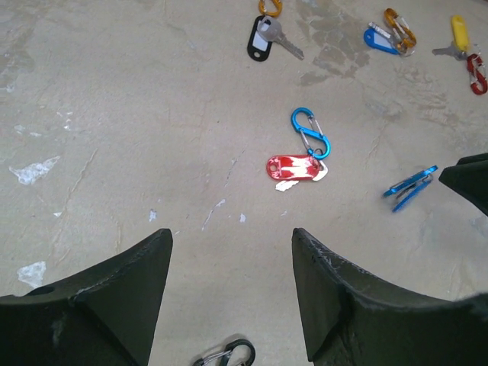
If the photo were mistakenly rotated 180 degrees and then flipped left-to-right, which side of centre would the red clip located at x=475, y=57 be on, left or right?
Right
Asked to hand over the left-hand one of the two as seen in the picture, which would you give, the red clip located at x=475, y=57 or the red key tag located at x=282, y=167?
The red key tag
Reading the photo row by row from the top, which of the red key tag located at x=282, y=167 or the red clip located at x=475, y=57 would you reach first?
The red clip
